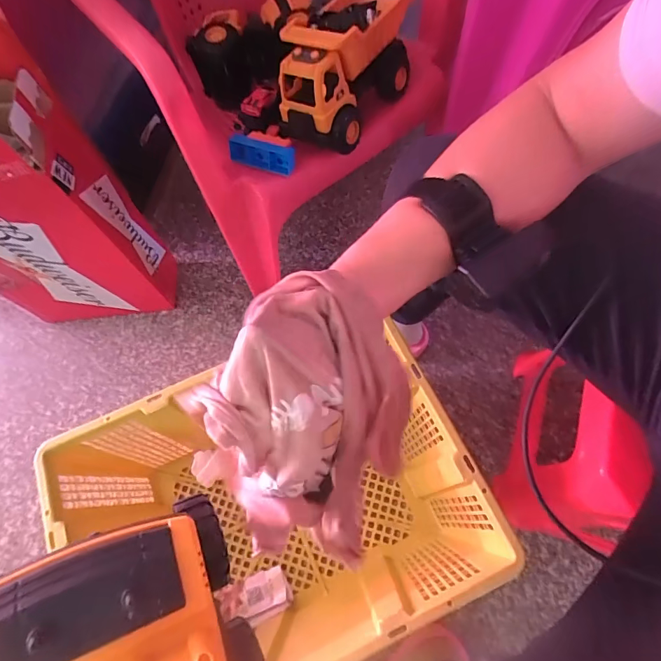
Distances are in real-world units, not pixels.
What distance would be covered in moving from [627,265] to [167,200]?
36.76 inches

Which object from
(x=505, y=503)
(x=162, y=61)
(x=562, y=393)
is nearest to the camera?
(x=162, y=61)

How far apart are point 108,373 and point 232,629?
69.6cm

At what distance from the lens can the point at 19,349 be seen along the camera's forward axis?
859 millimetres

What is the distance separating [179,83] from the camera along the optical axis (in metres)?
0.435

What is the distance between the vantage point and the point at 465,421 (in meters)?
0.784

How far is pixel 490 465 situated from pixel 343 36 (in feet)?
2.265

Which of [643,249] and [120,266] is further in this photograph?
[120,266]

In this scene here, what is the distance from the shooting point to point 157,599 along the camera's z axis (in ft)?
0.620

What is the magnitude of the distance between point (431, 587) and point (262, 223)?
1.705 feet

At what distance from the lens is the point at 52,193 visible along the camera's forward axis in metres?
0.522

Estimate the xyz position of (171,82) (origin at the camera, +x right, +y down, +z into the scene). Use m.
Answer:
(-0.167, -0.260, 0.430)

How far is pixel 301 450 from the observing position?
0.751 ft

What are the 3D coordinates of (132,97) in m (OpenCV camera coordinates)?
(-0.360, -0.424, 0.747)

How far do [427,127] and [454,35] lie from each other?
0.136m

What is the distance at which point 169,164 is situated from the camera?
0.926m

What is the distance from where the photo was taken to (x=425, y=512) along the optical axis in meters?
0.704

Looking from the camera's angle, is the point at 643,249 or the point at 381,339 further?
the point at 643,249

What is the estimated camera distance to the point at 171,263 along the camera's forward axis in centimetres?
87.6

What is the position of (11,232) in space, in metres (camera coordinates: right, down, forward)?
(-0.445, -0.138, 0.574)

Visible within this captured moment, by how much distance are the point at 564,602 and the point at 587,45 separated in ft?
2.506

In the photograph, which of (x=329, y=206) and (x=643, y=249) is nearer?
(x=643, y=249)

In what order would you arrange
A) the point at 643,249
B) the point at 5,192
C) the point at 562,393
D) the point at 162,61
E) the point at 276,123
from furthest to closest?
1. the point at 562,393
2. the point at 276,123
3. the point at 5,192
4. the point at 162,61
5. the point at 643,249
